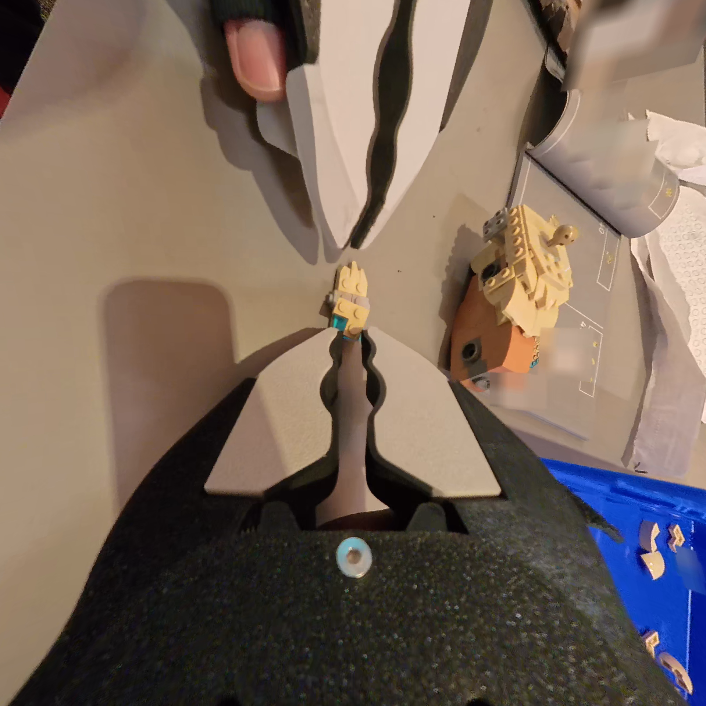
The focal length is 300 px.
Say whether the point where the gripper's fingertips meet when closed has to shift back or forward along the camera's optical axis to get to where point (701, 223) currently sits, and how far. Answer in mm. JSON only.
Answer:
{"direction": "forward", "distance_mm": 137}

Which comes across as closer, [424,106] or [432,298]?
[424,106]

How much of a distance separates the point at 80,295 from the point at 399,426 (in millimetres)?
135

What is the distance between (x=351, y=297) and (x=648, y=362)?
29.9cm

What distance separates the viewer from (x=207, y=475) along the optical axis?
0.216ft

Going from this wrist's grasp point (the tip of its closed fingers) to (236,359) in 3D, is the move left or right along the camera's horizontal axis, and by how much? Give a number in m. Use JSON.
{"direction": "left", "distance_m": 0.054}

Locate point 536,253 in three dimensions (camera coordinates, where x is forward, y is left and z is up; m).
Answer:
(0.144, -0.089, 0.048)

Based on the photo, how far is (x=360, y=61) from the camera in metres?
0.089

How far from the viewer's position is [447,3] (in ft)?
0.331

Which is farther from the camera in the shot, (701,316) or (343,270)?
(701,316)

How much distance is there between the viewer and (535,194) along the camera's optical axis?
0.738 ft

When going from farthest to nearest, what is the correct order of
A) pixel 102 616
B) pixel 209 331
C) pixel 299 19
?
1. pixel 209 331
2. pixel 299 19
3. pixel 102 616

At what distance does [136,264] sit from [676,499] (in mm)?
235

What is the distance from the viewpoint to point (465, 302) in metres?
0.187

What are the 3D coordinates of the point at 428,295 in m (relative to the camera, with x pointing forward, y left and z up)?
(0.184, -0.047, 0.036)

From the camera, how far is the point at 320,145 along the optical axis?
96 millimetres

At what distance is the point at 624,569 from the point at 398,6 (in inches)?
14.18

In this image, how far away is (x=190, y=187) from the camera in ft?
0.452

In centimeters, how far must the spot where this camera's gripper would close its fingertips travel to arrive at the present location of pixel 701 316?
32.4

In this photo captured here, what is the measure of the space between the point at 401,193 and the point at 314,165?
39 mm

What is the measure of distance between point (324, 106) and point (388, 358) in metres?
0.081

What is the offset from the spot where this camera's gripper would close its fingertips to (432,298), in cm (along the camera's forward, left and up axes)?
(4.2, -5.0, 2.4)

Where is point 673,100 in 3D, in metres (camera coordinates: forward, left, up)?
(0.341, -0.369, 0.290)

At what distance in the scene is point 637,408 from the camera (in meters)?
0.259

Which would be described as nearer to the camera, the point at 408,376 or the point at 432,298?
the point at 408,376

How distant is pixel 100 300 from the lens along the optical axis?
0.397 feet

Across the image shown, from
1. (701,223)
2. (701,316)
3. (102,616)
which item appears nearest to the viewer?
(102,616)
